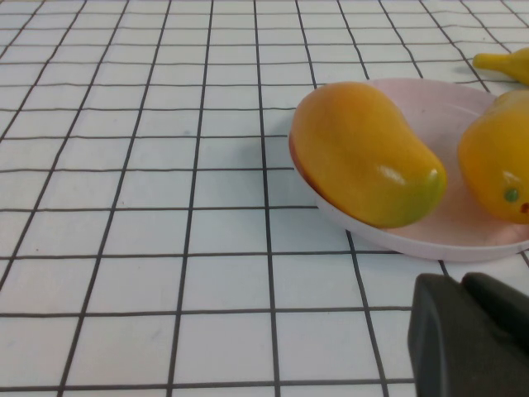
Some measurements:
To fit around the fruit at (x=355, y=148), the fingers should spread 6.2 cm.
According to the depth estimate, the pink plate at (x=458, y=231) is 29.7 cm from the camera.
